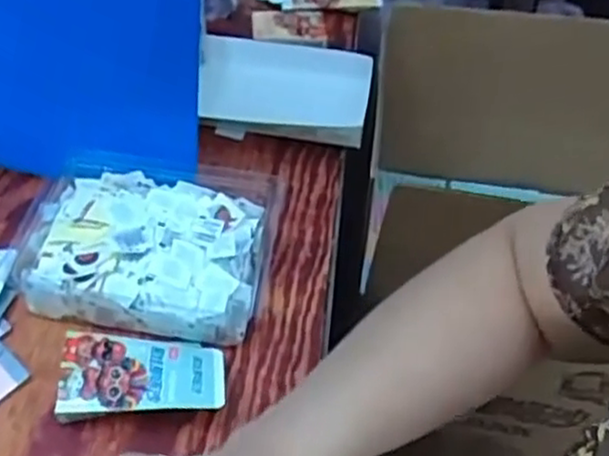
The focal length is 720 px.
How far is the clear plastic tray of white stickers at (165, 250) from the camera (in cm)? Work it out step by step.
Endpoints: (20, 229), (269, 270)
Physical span ≈ 22.0 cm
Apparent span = sqrt((269 - 20)^2 + (270 - 229)^2) = 252 px
Depth = focal length * physical span / apparent span = 720 * 22.0 / 252 = 62.9 cm
